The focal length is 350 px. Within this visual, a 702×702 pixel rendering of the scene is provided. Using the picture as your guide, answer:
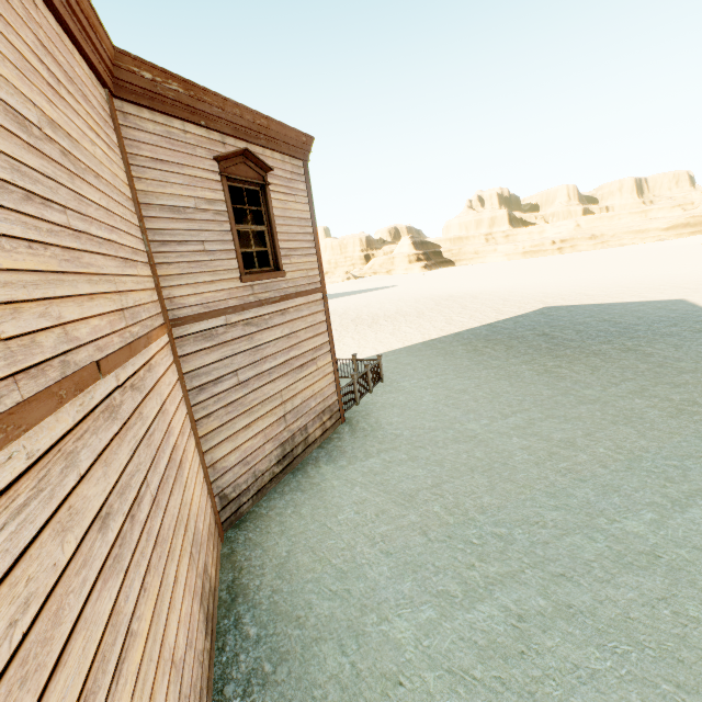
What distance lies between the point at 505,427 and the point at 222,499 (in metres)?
6.32

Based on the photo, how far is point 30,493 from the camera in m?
1.61

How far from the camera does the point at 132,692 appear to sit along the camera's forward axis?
213 centimetres

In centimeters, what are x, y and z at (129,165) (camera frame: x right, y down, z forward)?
(-293, -246, 465)

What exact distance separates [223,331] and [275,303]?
149 centimetres

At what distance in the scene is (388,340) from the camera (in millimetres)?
18781

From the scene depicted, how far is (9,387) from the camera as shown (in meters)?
1.61

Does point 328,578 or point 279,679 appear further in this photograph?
point 328,578

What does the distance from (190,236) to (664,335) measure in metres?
16.7

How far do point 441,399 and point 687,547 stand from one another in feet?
19.9

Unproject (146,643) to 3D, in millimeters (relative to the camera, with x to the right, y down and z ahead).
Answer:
(-1426, 2038, 2447)

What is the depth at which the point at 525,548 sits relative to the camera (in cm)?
493

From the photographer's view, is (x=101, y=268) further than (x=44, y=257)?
Yes

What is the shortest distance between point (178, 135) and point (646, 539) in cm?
886

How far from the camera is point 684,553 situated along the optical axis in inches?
179

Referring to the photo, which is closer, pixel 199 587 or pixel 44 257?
pixel 44 257

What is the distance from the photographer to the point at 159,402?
3.93 m

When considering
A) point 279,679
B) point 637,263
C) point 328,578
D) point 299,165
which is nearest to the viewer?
point 279,679

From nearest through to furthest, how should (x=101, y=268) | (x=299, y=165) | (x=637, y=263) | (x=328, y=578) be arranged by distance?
1. (x=101, y=268)
2. (x=328, y=578)
3. (x=299, y=165)
4. (x=637, y=263)

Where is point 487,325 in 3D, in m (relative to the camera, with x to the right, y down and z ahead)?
(7.50, -1.42, 19.28)

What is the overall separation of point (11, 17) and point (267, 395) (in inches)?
221

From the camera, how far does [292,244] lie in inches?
303

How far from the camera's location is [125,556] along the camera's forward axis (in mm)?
2400
